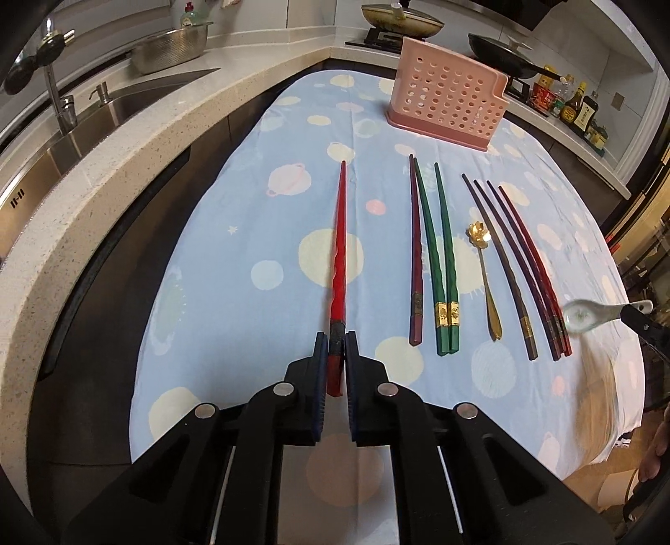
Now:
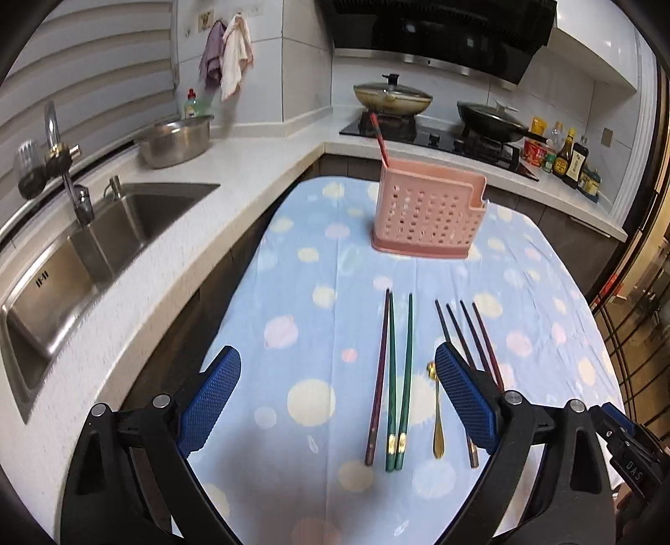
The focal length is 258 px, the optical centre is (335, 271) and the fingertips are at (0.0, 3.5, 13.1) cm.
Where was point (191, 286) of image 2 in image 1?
[182, 140]
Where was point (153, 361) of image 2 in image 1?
[117, 235]
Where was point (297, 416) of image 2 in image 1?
[313, 273]
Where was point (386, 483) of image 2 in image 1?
[440, 371]
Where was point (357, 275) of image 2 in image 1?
[376, 139]
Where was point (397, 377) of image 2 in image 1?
[436, 236]
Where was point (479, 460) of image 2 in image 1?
[538, 348]
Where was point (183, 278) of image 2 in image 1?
[174, 127]
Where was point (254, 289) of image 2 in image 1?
[256, 144]
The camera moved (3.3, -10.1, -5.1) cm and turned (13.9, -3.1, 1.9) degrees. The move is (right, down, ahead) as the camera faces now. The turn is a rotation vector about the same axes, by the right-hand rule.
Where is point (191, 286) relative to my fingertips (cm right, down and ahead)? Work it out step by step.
Match in image 1: (182, 140)
Lens distortion: too large to triangulate
Depth ≈ 30.9 cm
Right of the camera ≈ -19.4 cm
Down from the camera ≈ 1.9 cm
Offset = (right, down, depth) − fingertips = (-19.4, 1.9, 30.9) − (0.0, 3.5, 13.1) = (-19.4, -1.6, 17.8) cm
Would the fingertips close on that exact spot? no
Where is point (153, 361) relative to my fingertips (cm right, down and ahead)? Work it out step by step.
Match in image 1: (117, 235)
Lens distortion: too large to triangulate
Depth ≈ 24.4 cm
Right of the camera ≈ -22.3 cm
Down from the camera ≈ 11.0 cm
Offset = (right, down, depth) − fingertips = (-22.3, 11.0, 24.4) − (0.0, 3.5, 13.1) = (-22.3, 7.5, 11.3) cm
Would the fingertips close on that exact spot? no
